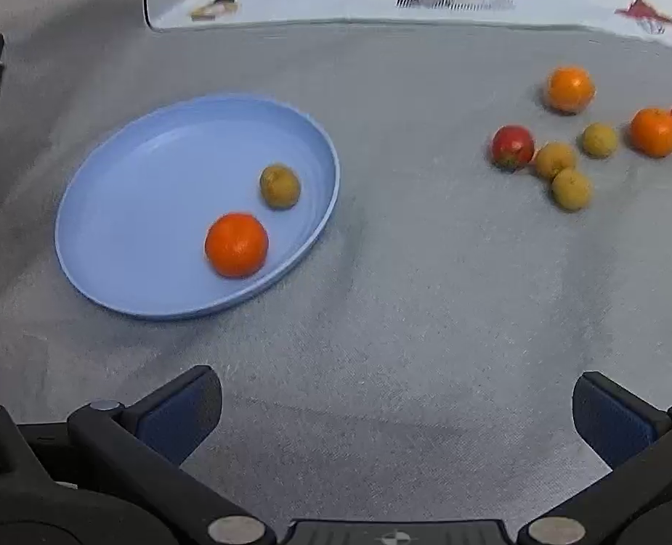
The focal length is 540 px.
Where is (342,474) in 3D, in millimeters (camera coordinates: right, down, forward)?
(1, 93, 239)

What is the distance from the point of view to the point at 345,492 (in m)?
0.234

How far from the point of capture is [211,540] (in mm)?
58

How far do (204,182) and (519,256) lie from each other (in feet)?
0.703

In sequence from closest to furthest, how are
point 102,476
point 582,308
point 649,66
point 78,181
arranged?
point 102,476
point 582,308
point 78,181
point 649,66

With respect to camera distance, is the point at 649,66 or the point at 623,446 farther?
the point at 649,66

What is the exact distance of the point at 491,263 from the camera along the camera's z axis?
30.5cm

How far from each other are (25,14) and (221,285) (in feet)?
0.987

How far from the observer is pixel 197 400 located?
0.121 meters

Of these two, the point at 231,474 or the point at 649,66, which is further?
the point at 649,66

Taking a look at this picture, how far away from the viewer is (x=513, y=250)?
1.010ft

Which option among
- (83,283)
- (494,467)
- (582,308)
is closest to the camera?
(494,467)

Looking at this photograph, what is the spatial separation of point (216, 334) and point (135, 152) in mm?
176

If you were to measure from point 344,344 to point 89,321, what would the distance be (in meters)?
0.153

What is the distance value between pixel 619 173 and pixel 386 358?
212 millimetres

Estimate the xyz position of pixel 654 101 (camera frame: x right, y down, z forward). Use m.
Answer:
(0.261, -0.141, 0.378)

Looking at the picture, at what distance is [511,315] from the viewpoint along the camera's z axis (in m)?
0.281

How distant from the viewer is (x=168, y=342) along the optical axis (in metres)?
0.291

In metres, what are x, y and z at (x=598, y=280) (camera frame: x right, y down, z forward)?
(0.149, 0.006, 0.285)

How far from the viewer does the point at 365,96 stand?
417mm

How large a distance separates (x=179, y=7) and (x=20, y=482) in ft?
2.027

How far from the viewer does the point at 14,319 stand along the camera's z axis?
11.75 inches

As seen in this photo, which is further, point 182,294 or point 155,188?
point 155,188
